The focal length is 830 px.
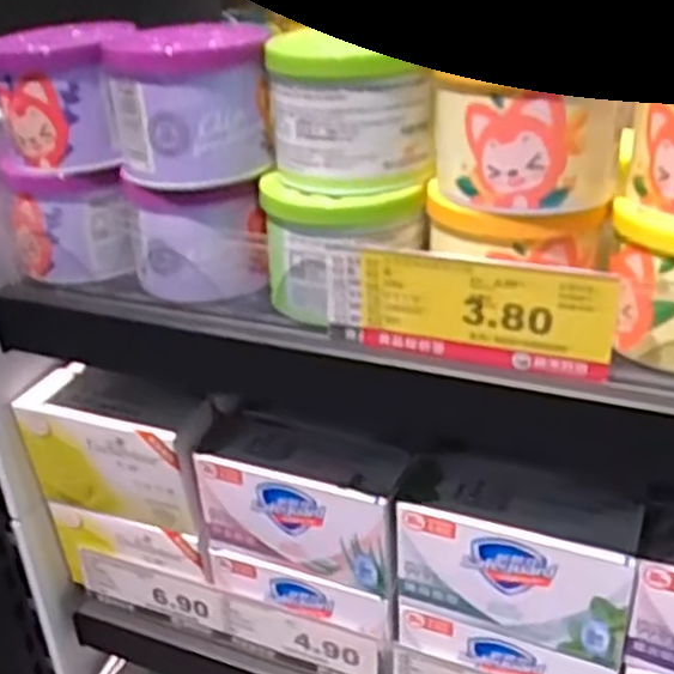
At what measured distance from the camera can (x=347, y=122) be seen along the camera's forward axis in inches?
11.87

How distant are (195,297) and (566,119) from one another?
16.7 cm

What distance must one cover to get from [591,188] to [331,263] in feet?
0.313

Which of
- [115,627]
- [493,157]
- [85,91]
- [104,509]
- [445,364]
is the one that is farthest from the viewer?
[115,627]

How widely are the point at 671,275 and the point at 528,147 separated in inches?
2.49

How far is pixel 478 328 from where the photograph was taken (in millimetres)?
300

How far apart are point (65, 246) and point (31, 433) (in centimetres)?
11.1

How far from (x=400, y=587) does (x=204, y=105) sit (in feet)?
0.743

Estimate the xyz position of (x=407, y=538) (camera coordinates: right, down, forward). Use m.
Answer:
(0.031, 0.088, 0.361)

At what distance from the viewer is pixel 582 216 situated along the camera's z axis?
11.53 inches

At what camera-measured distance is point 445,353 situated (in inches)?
12.28

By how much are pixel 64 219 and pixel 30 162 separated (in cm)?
2.8

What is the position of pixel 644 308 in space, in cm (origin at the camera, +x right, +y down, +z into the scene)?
(10.5, -1.0, 28.9)

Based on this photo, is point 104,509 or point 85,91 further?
point 104,509

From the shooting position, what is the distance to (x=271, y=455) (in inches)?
15.23

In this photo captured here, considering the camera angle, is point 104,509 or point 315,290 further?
point 104,509

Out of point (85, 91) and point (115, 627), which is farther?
point (115, 627)

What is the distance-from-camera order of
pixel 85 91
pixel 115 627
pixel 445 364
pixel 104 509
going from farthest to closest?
pixel 115 627 > pixel 104 509 > pixel 85 91 > pixel 445 364

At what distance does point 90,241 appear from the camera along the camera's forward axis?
372mm

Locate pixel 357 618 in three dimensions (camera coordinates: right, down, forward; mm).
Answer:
(10, 137, 402)

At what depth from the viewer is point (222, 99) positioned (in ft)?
1.047

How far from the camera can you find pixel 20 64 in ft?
1.108

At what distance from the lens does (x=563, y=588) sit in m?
0.340
